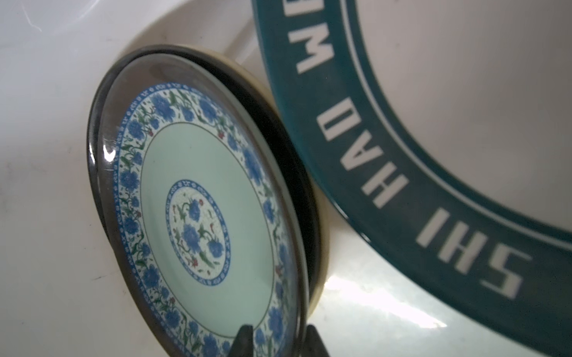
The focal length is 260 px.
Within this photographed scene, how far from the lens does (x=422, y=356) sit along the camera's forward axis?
0.114 m

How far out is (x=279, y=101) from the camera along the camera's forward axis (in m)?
0.079

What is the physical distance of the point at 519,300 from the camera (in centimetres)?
6.5

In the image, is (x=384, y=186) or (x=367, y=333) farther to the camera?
(x=367, y=333)

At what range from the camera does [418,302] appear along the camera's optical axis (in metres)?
0.108

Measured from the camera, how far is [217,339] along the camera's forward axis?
0.141 meters

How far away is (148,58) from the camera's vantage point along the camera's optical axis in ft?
0.359

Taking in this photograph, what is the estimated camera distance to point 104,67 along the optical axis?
13.4cm

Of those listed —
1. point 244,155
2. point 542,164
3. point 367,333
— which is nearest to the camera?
point 542,164

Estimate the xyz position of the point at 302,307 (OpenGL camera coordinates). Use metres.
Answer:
(0.006, -0.044, -0.094)

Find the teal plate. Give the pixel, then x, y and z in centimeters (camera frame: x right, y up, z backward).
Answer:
[203,222], at (-4.3, -2.2, -13.4)

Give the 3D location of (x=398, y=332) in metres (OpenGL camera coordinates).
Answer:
(0.050, -0.065, -0.116)

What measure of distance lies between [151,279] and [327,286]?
114 millimetres

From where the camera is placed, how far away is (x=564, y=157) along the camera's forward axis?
0.061 meters

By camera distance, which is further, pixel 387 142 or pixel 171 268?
pixel 171 268

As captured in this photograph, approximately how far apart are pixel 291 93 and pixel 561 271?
7.8 cm

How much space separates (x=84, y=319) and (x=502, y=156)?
212mm
